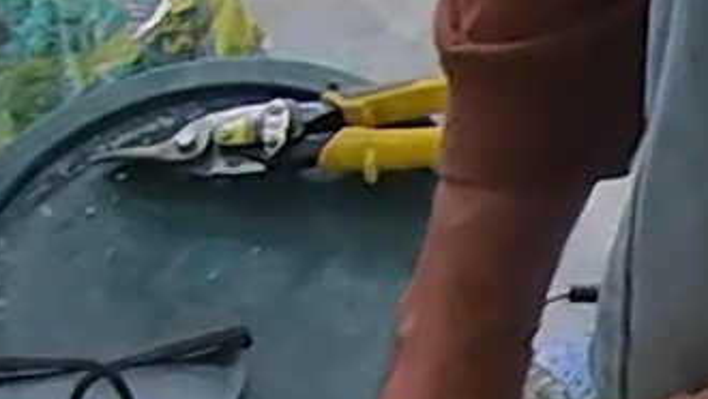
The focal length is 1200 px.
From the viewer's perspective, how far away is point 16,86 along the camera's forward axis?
1078 millimetres

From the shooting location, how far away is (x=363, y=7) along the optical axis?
130.5 cm

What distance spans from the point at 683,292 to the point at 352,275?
0.365 meters

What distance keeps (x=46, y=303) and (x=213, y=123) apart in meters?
0.136

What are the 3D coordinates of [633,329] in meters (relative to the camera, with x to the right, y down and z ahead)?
(0.075, 0.035, 0.318)

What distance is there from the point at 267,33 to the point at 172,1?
0.339 feet

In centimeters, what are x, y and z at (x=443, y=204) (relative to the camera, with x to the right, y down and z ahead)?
(2.9, 0.2, 39.3)

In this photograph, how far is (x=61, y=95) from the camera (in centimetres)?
109.5

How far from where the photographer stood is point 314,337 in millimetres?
624

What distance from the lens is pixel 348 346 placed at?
618mm

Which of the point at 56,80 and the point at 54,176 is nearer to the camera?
the point at 54,176

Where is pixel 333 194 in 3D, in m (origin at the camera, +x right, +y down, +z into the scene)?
(-0.011, -0.003, 0.673)

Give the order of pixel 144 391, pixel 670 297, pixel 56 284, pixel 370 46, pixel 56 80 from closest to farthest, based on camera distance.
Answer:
1. pixel 670 297
2. pixel 144 391
3. pixel 56 284
4. pixel 56 80
5. pixel 370 46

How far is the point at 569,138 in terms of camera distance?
1.255 feet

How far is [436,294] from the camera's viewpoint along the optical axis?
0.395 m

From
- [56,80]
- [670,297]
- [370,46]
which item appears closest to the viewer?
[670,297]

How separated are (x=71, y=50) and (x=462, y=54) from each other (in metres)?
0.790

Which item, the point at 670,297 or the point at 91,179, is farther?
the point at 91,179

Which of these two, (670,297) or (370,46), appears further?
(370,46)

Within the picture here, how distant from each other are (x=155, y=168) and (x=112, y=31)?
0.464 meters

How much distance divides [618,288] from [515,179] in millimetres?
77

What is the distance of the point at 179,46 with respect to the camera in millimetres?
1187

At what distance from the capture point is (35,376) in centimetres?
59.7
